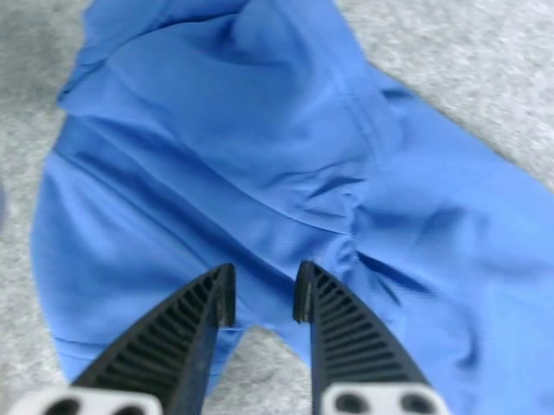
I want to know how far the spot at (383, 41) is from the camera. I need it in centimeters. 20.1
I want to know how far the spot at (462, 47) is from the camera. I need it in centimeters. 20.1
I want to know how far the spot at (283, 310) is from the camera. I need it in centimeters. 19.5
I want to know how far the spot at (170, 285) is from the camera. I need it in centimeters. 18.7
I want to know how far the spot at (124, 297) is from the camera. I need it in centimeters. 18.2
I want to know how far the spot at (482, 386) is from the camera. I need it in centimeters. 19.2
